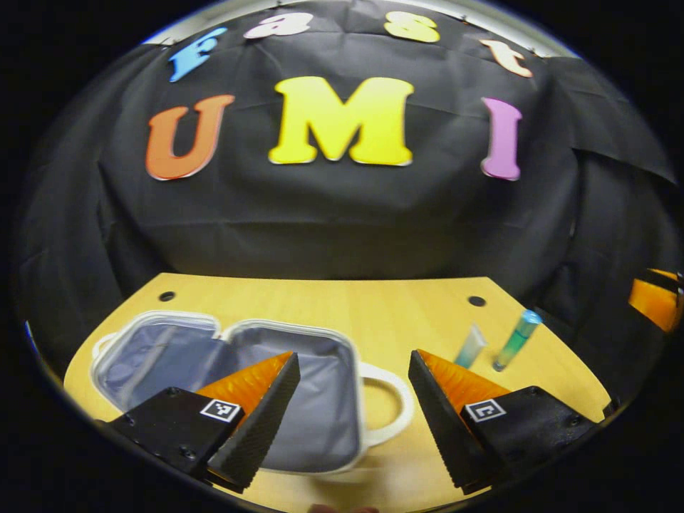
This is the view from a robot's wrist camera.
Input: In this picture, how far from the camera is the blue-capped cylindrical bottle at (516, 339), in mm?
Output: 251 mm from the camera.
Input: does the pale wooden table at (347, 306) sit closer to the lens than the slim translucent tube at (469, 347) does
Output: No
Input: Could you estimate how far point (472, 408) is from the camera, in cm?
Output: That's 5.7 cm.
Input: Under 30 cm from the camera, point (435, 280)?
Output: No
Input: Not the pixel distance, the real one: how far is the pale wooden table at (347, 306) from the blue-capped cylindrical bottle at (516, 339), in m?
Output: Approximately 0.357 m.
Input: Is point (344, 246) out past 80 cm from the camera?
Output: No
